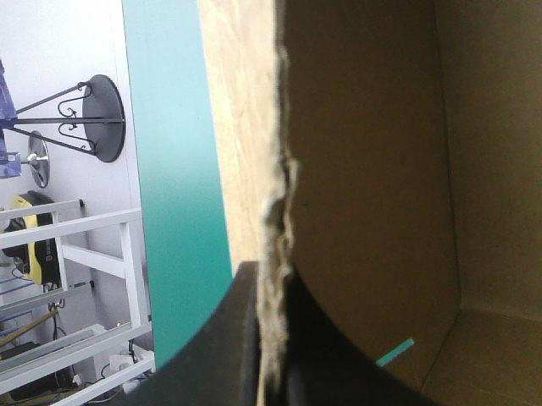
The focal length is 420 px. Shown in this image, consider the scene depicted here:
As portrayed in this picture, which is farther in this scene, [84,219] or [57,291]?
[57,291]

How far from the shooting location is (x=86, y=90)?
263.2 centimetres

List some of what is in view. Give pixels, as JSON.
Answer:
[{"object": "box", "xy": [364, 169]}]

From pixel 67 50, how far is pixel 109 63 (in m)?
0.600

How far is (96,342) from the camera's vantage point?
218.1cm

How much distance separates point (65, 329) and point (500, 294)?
397.2cm

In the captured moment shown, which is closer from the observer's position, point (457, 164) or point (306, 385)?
point (306, 385)

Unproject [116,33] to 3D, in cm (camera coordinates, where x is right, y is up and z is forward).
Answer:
(-81.4, 80.3, 227.1)

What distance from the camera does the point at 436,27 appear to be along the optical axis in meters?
0.254

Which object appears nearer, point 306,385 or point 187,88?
point 306,385

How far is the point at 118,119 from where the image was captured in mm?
2405

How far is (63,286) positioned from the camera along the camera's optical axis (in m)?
3.268

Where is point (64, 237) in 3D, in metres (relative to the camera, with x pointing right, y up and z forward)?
(-1.553, -0.422, 3.232)

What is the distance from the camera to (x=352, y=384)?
0.208 feet

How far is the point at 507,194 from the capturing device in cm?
24.1

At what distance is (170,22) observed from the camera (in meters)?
0.475

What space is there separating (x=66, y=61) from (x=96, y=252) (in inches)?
50.27

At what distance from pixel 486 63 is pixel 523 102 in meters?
0.030
